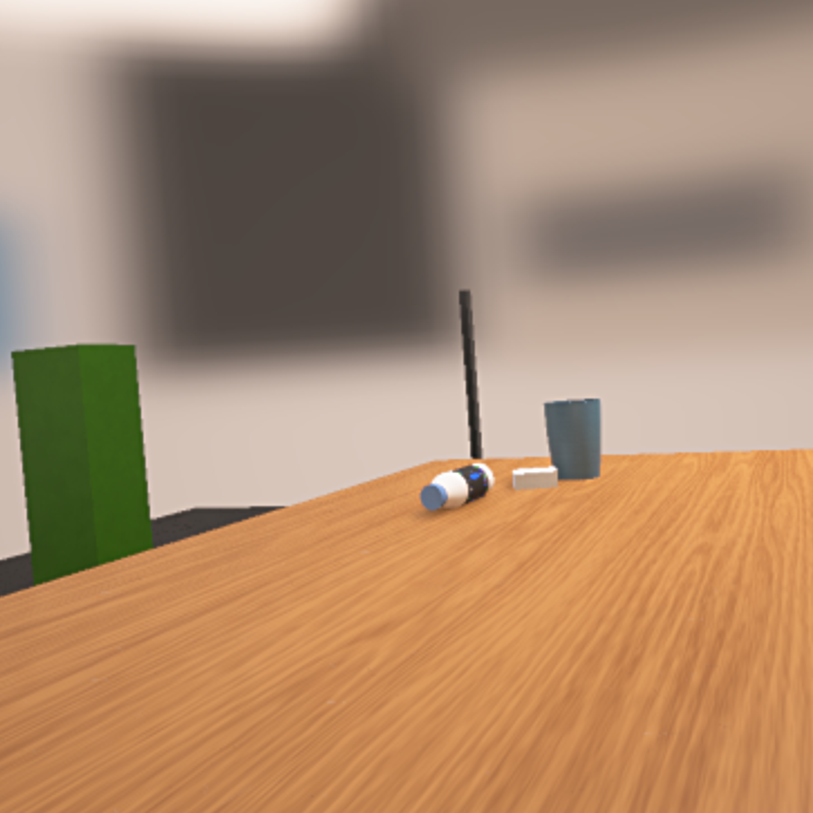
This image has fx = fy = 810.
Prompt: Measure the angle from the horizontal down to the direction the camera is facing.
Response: 2°

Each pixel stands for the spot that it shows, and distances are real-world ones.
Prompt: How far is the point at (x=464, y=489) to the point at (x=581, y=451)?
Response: 24.0 centimetres

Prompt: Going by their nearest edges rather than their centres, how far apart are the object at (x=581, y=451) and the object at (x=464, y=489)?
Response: 14.4 centimetres

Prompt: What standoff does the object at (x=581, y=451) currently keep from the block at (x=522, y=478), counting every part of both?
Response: 2.0 centimetres

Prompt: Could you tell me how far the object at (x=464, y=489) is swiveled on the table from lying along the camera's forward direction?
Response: 30°

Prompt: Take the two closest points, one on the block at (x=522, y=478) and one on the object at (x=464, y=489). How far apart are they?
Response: 5.6 centimetres

